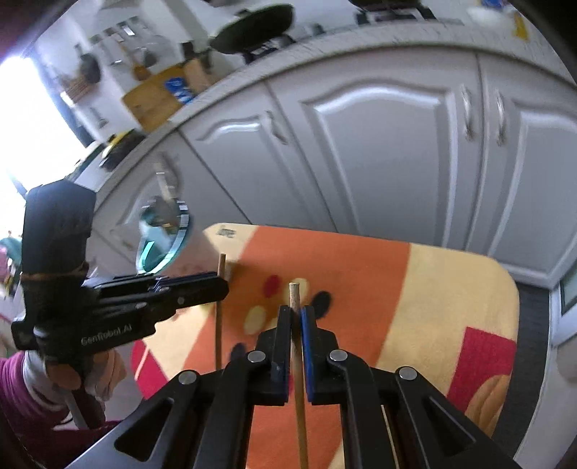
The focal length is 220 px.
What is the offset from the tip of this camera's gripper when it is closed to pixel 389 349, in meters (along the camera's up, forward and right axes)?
(-0.059, 0.067, 0.099)

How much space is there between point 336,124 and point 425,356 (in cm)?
46.5

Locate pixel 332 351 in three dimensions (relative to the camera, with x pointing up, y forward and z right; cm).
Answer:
(-3.8, 8.2, 1.7)

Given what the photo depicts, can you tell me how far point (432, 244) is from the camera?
58.2cm

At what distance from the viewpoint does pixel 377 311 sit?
0.740 feet

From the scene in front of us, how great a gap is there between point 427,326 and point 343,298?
0.344 ft

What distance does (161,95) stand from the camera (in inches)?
28.53

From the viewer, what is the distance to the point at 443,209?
458mm

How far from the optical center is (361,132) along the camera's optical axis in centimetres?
41.0

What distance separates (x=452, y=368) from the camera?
0.15 meters

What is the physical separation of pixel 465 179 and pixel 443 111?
16.5 cm

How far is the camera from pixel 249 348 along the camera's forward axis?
265mm

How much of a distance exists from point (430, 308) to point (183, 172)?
2.781 ft

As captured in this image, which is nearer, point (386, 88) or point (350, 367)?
point (350, 367)

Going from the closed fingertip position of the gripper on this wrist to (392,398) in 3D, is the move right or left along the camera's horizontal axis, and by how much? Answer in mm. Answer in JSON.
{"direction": "right", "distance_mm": 35}

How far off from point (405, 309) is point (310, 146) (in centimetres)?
45.6

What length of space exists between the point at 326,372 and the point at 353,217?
651mm

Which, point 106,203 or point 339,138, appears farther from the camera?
point 106,203

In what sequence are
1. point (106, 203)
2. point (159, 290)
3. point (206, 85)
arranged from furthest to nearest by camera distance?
point (206, 85) > point (106, 203) > point (159, 290)

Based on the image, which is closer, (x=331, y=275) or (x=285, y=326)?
(x=285, y=326)

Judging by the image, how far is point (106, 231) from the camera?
20.90 inches

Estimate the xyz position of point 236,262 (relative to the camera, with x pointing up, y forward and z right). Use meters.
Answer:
(-0.011, 0.373, -0.092)

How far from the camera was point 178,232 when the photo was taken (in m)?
0.27

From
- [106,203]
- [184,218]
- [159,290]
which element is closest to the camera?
[159,290]

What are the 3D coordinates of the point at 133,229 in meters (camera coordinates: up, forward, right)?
(0.088, 0.614, -0.532)

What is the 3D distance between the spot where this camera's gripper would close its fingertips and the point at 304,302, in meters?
0.15

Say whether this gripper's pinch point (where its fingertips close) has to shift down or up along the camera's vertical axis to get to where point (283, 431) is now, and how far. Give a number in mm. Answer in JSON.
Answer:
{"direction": "down", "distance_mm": 151}
